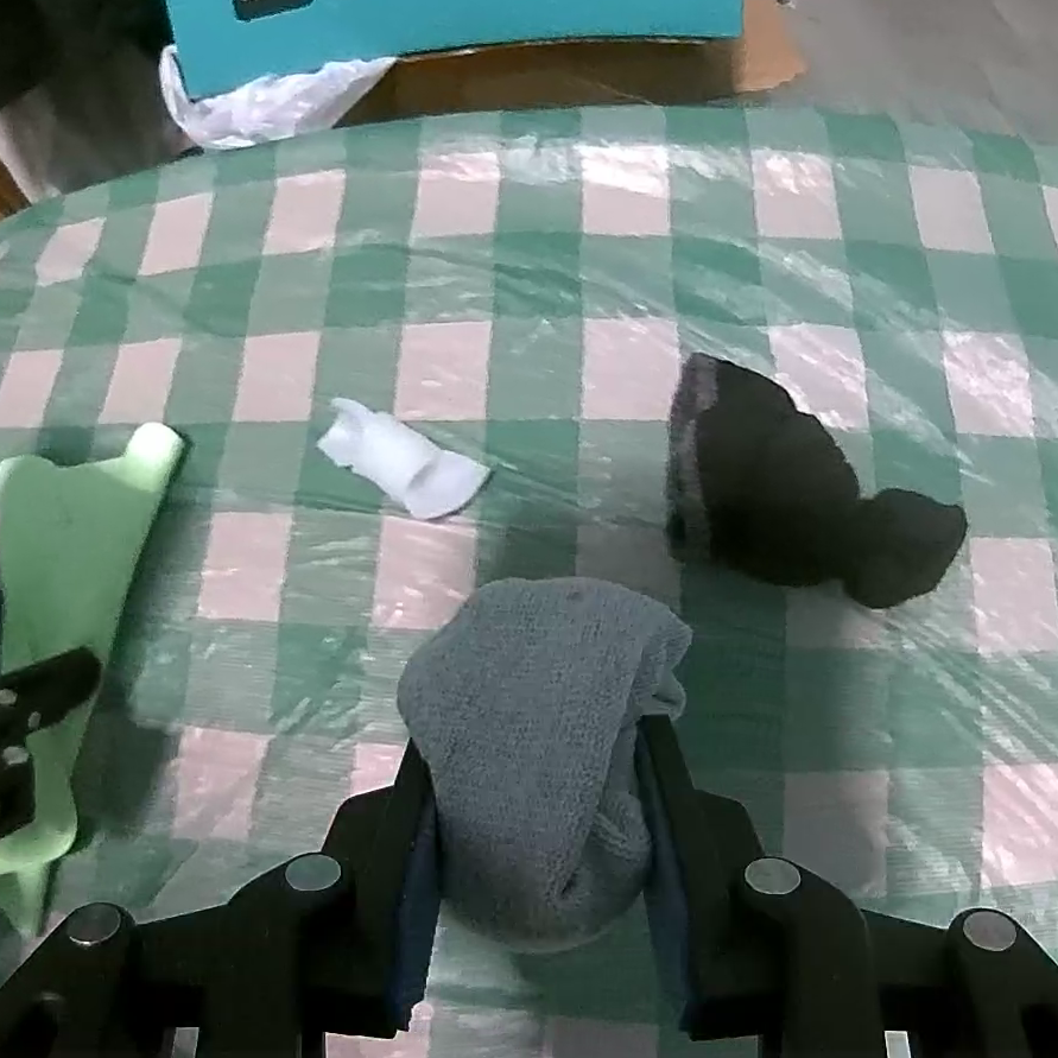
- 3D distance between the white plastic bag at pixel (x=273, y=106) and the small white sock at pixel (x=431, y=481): 0.323 metres
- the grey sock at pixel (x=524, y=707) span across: 0.032 metres
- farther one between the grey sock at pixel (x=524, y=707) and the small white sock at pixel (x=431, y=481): the small white sock
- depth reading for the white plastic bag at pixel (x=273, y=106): 0.364 metres
